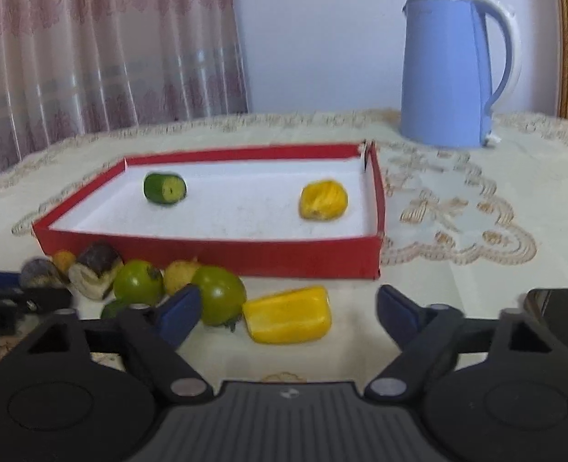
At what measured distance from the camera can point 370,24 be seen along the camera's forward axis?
99.9 cm

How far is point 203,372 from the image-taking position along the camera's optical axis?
16.8 centimetres

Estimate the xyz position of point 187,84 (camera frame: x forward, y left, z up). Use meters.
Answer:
(1.243, 0.389, 0.580)

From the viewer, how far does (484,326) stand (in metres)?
0.080

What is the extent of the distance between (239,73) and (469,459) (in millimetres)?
1534

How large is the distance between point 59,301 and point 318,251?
176 millimetres

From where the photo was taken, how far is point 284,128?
0.591 metres

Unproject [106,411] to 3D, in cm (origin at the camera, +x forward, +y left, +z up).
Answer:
(4.8, 3.1, -3.2)

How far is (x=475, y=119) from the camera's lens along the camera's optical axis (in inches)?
16.38

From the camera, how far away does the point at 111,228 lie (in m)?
0.316

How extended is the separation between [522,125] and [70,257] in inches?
29.25

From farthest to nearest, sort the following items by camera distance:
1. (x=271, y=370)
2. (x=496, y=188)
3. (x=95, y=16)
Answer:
1. (x=95, y=16)
2. (x=496, y=188)
3. (x=271, y=370)

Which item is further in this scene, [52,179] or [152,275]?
[52,179]

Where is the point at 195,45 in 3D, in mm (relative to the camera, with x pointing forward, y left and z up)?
(1199, 361, 742)

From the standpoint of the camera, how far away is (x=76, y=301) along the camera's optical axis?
0.222 metres

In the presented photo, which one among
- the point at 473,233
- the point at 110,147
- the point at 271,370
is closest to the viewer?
the point at 271,370

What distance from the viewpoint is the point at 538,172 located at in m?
0.343

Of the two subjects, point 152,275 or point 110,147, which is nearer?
point 152,275

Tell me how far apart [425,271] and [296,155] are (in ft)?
0.693

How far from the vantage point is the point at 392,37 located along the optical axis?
3.221ft

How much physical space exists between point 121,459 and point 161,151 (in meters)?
0.566

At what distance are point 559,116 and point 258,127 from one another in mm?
774

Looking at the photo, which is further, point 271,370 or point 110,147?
point 110,147
